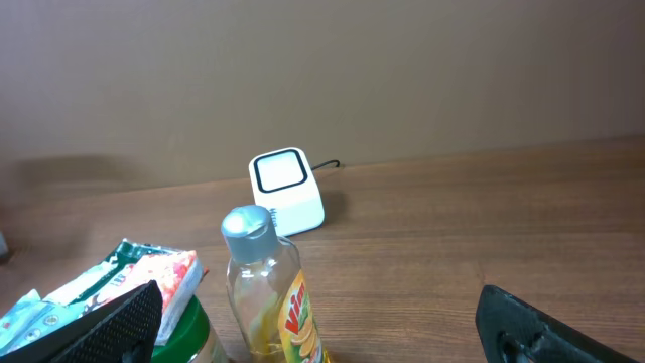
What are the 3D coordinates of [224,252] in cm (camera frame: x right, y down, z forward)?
(-13.4, 10.2, 46.2)

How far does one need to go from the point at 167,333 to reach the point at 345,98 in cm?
45.2

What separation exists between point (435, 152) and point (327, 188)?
0.209 metres

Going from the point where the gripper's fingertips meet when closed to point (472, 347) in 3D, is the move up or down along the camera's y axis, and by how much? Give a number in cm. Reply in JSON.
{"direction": "down", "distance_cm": 10.3}

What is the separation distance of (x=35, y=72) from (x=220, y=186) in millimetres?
428

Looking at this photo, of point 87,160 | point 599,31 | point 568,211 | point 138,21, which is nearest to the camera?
point 568,211

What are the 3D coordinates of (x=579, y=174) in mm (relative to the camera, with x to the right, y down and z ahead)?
(368, -8, 457)

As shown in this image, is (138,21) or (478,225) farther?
(138,21)

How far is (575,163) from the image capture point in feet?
1.593

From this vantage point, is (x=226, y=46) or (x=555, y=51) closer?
(x=555, y=51)

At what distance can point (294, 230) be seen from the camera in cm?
46.6

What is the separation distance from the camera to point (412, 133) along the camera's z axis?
22.94 inches

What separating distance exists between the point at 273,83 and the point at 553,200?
1.511 ft

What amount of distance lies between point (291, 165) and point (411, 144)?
0.234 m

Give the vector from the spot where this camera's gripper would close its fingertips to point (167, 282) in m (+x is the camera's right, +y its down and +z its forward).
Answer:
(-0.113, 0.042, 0.149)

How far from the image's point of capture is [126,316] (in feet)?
0.255

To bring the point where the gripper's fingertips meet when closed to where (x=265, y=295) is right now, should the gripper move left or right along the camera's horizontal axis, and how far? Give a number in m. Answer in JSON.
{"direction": "left", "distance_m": 0.031}

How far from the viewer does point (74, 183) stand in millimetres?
781

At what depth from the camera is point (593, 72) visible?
19.12 inches

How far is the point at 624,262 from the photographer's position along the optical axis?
1.025 feet

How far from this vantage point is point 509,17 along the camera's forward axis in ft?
1.532

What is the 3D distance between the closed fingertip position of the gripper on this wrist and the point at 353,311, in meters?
0.252

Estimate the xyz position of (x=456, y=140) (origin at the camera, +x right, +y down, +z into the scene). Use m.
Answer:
(0.242, -0.070, 0.576)

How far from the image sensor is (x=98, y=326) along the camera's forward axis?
6.9 cm

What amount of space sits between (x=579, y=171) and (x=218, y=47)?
0.599 metres

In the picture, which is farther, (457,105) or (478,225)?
(457,105)

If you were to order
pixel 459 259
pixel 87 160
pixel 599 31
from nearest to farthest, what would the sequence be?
pixel 459 259, pixel 599 31, pixel 87 160
